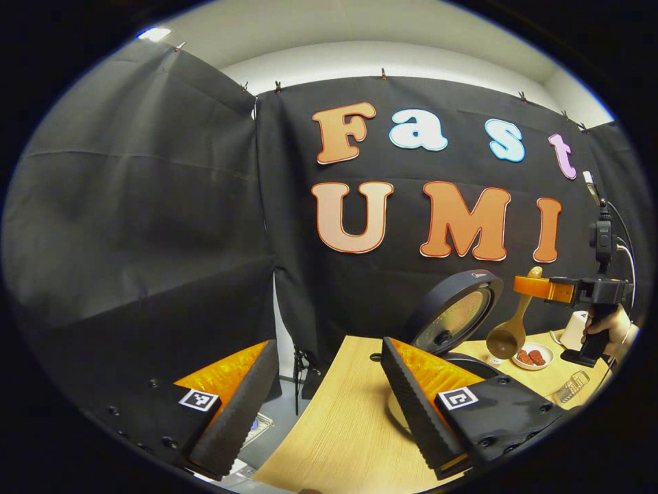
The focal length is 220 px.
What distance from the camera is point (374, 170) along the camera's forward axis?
787 mm

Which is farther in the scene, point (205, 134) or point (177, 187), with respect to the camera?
point (205, 134)

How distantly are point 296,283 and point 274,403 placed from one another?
1037mm

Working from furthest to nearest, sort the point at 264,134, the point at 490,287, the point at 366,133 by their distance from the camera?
the point at 264,134, the point at 366,133, the point at 490,287

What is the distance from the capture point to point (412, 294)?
0.80m

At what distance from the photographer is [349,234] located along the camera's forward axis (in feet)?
2.81

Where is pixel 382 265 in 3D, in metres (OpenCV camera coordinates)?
(0.207, 0.080, 0.829)

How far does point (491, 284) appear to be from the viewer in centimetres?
30.8

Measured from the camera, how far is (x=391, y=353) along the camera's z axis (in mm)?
123

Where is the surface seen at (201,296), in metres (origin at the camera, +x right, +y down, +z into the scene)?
(-0.379, 0.168, 0.556)

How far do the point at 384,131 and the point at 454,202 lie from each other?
1.388 feet

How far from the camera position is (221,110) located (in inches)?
25.74

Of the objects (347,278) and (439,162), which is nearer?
(439,162)

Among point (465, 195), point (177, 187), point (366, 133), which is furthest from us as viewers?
point (366, 133)

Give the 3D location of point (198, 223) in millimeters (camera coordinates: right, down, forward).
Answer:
(-401, -83, 585)

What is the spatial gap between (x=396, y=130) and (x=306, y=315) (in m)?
1.05

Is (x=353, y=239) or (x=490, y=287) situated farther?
(x=353, y=239)

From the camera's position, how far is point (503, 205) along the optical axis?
63.4cm

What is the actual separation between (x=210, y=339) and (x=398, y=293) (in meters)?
0.71

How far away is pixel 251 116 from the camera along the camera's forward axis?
867mm

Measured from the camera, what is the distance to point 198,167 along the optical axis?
0.58 metres

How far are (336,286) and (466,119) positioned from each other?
1019 millimetres

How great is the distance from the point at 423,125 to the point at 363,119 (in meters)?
0.26
